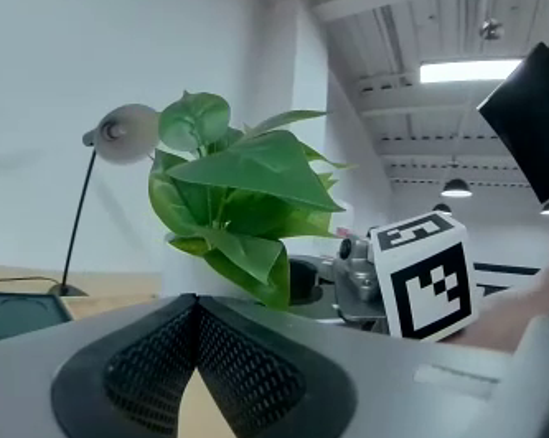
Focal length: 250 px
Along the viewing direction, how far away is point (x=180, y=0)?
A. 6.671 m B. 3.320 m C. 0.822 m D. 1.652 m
C
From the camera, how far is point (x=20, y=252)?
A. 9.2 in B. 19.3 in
B
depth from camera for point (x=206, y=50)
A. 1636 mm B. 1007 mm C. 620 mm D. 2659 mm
B
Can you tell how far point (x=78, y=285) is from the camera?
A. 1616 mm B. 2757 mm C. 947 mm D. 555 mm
D
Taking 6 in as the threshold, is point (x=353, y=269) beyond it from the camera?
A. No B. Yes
B
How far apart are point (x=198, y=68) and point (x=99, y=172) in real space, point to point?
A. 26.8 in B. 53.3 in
A
